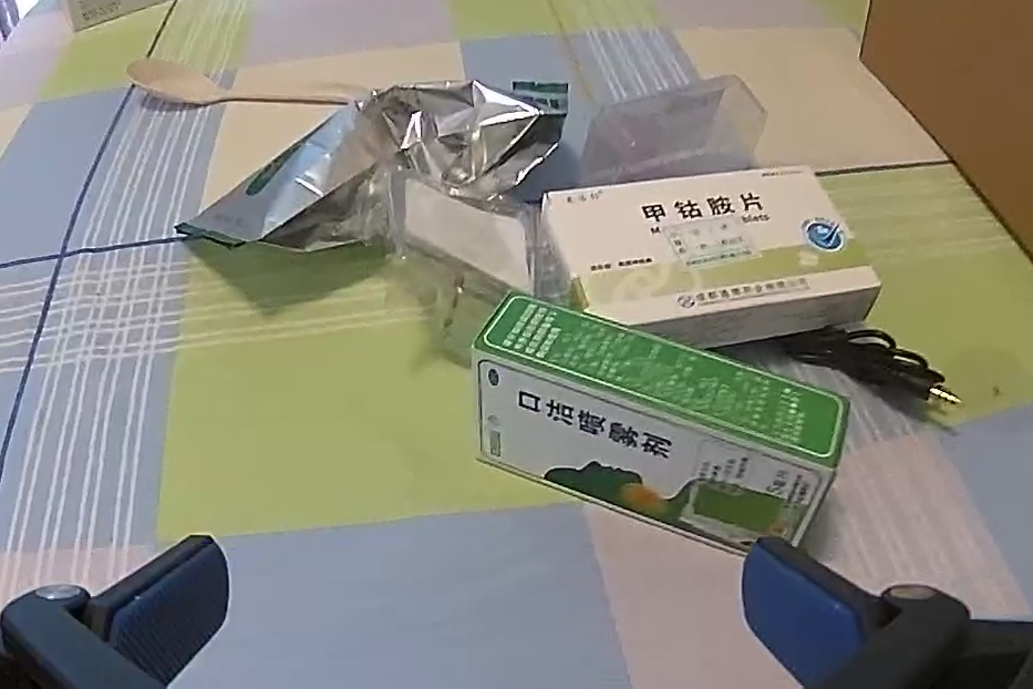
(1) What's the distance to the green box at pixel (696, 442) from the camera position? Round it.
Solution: 23 centimetres
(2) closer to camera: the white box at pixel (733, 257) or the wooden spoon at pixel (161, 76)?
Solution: The white box
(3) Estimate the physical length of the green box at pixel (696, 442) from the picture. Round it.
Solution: 11 centimetres
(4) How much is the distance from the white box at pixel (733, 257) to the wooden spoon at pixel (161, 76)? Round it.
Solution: 38 centimetres
